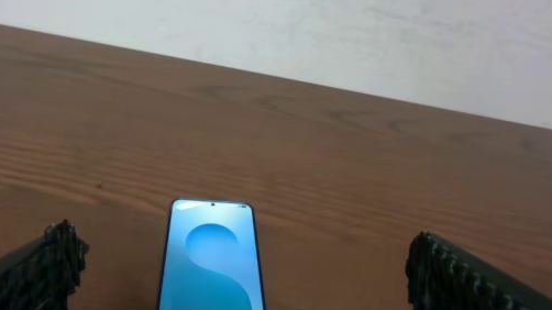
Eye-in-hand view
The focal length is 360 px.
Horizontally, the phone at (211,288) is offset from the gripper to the left.
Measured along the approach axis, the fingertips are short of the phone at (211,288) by 106 millimetres.
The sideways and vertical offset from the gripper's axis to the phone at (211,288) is 23 millimetres left and 144 millimetres down.
